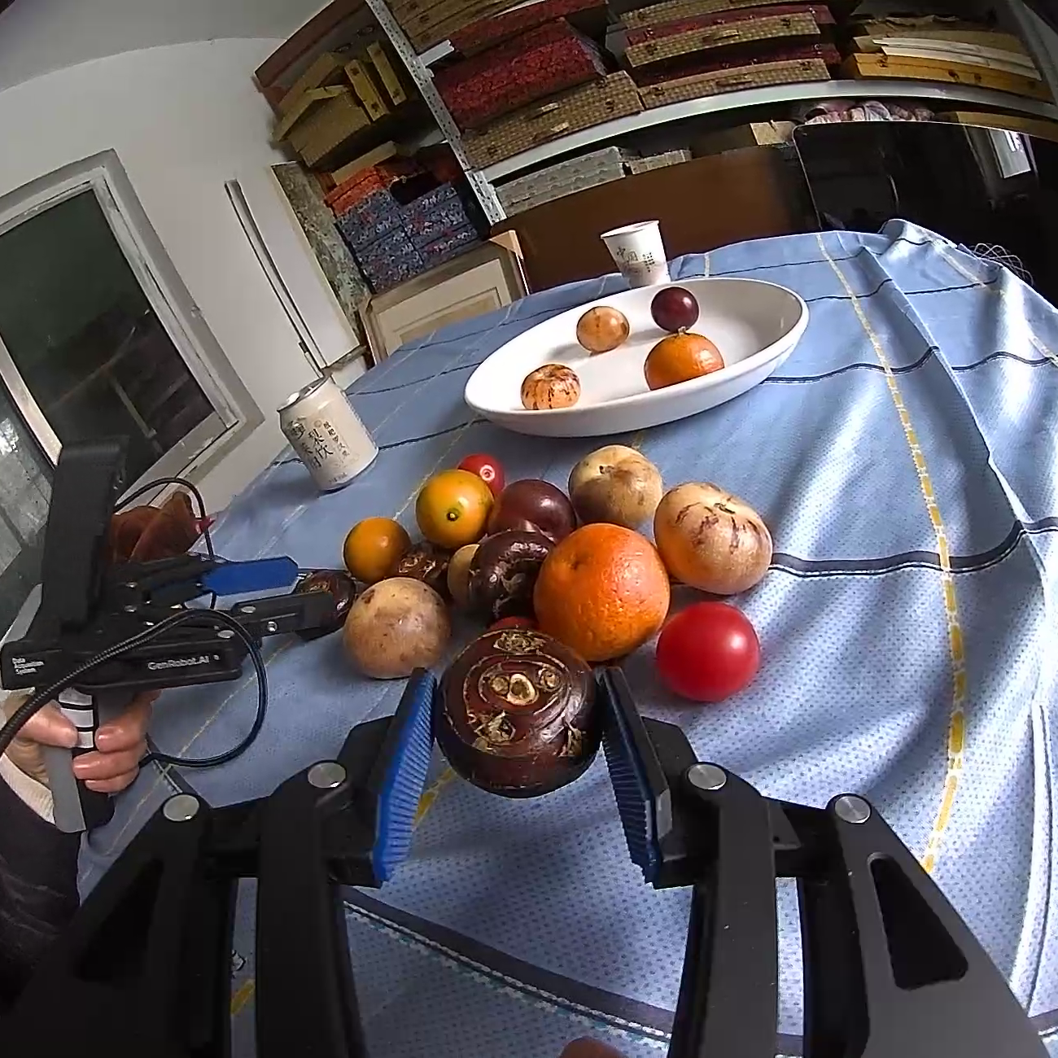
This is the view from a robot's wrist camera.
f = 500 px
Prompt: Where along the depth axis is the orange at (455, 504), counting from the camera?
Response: 22.2 cm or so.

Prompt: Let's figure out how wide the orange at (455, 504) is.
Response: Probably around 3.5 cm.

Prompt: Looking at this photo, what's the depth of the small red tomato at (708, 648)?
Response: Maybe 13.6 cm.

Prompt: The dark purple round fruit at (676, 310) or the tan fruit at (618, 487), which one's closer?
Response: The tan fruit, I think.

